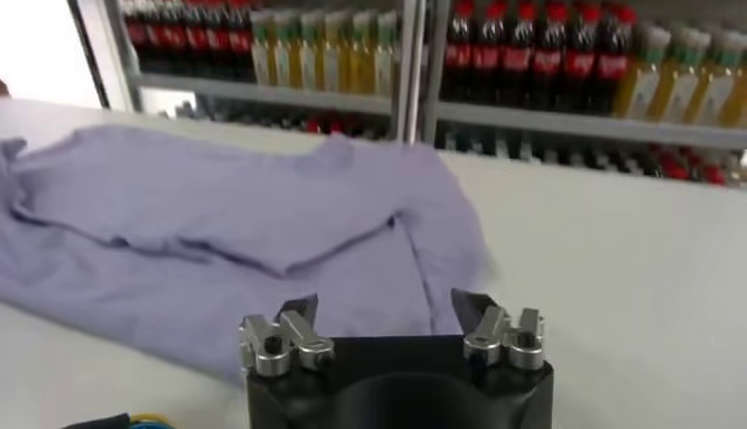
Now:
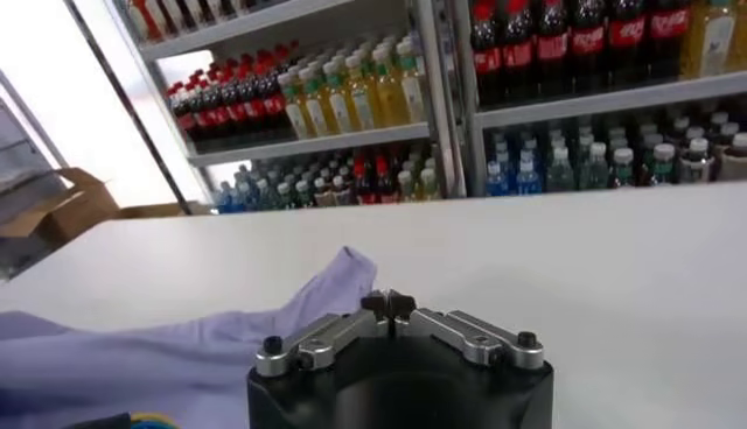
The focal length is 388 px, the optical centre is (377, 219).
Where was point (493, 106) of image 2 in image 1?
[452, 101]
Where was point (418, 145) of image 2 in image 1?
[373, 124]
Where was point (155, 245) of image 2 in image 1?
[82, 129]
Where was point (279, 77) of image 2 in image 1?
[252, 15]
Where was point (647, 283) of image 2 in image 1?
[566, 231]
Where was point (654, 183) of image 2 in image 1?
hidden
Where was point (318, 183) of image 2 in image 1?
hidden
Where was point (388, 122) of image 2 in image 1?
[352, 90]
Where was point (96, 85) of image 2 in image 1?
out of view
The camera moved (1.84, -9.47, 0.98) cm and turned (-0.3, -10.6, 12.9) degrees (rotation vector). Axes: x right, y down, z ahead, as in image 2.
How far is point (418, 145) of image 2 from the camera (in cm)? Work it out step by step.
Same point in image 1: (373, 124)
Lens distortion: small
Without the rotation = (373, 124) rotated by (0.3, 10.6, -12.9) degrees = (423, 116)
Disparity in y = 116 - 145 = -29 px
Pixels from centre = 116 - 219 = -103 px
Depth = (focal length × move down - pixels from centre × move ahead) / disparity = (388 × (-9.47) - (-103) × 0.98) / (-29) = (-3674.36 - (-100.94)) / (-29) = -3573.42 / (-29) = 123.2 cm
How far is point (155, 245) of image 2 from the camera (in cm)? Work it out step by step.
Same point in image 1: (82, 129)
Lens distortion: small
Without the rotation = (82, 129) rotated by (0.3, 10.6, -12.9) degrees = (171, 190)
Disparity in y = 190 - 245 = -55 px
Pixels from centre = 190 - 219 = -29 px
Depth = (focal length × move down - pixels from centre × move ahead) / disparity = (388 × (-9.47) - (-29) × 0.98) / (-55) = (-3674.36 - (-28.42)) / (-55) = -3645.94 / (-55) = 66.3 cm
